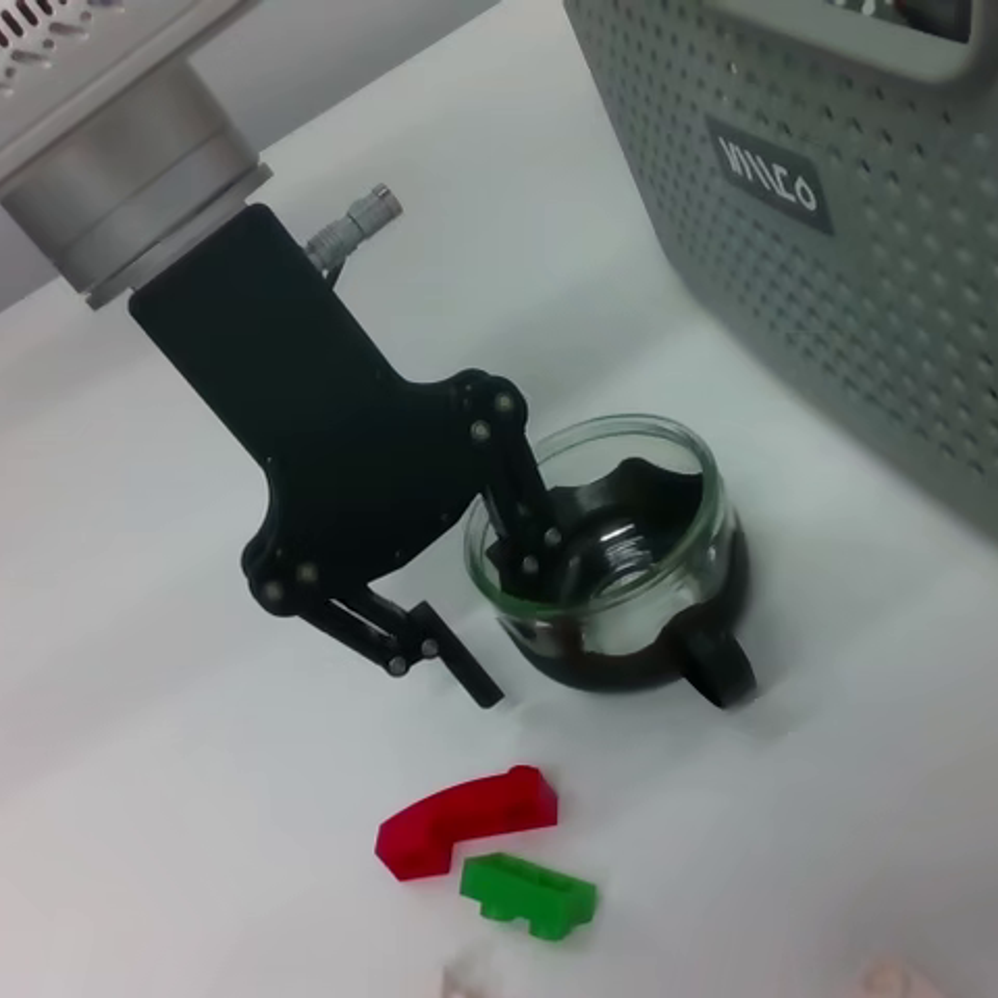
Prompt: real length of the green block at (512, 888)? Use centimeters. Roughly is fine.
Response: 3 centimeters.

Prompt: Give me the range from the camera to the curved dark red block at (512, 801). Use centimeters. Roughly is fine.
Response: 34 centimeters.

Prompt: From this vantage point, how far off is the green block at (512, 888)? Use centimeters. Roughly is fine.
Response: 32 centimeters.

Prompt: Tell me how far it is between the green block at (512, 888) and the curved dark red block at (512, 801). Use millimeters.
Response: 26 millimeters.

